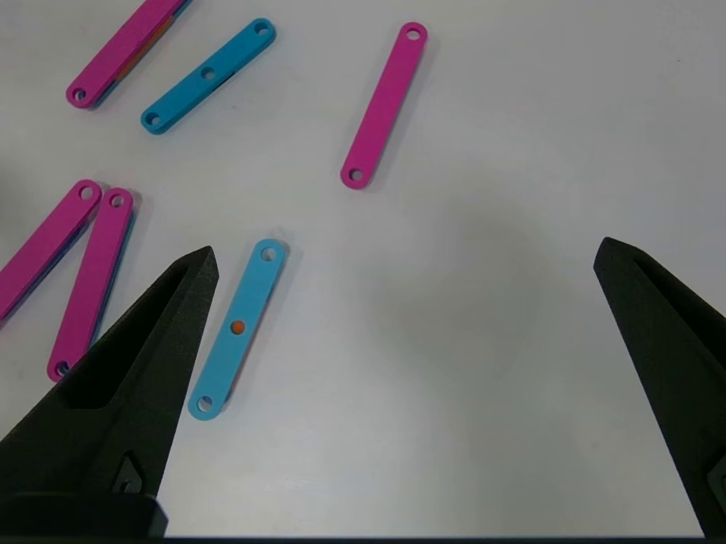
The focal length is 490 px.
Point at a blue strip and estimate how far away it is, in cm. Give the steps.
Position in the image: (229, 350)
Edge pixels: (200, 419), (275, 240)
Span in the image = √((275 - 200)² + (419 - 240)²) = 194 px
Real span ≈ 11.9 cm
Depth = focal length · real span / span in the image = 490 · 11.9 / 194 = 30.1 cm
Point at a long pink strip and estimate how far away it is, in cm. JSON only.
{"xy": [94, 278], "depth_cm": 31.6}
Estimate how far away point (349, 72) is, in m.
0.354
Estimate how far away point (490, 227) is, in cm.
33.2
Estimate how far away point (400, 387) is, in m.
0.311
